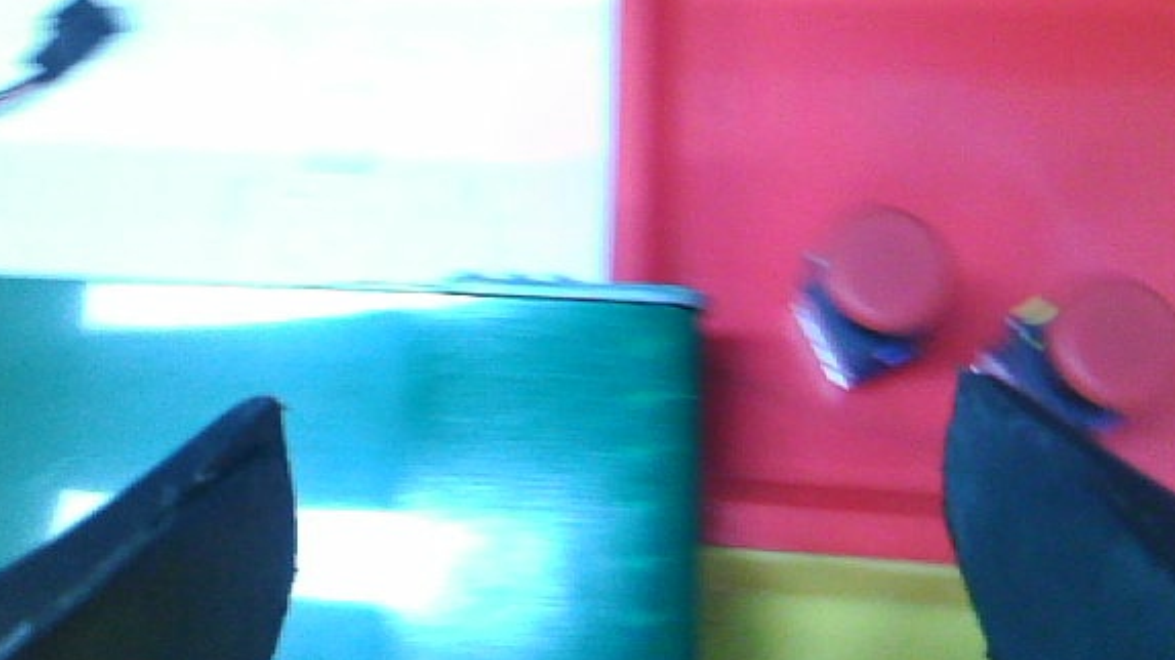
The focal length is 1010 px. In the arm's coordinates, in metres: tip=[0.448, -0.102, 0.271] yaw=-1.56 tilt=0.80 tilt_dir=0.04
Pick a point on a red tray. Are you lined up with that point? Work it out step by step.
Red tray: at (1032, 68)
Going straight down, the gripper lands at: (653, 585)
Gap right in the image ≈ 0.154 m
Gap up in the image ≈ 0.190 m
Image right, in the arm's axes = (cos(yaw), sin(yaw)) = (cos(-1.56), sin(-1.56)) = (0.011, -1.000)
Image up, in the arm's axes = (-sin(yaw), cos(yaw)) = (1.000, 0.011)
Move = gap right × image right + gap up × image up = 0.154 × (0.011, -1.000) + 0.190 × (1.000, 0.011) = (0.192, -0.152) m
Goal = tip + move = (0.448, -0.102) + (0.192, -0.152) = (0.640, -0.254) m
Length of the move = √(0.192² + (-0.152)²) = 0.245 m
Lined up (within 0.02 m)? 0.245 ≥ 0.02, so no
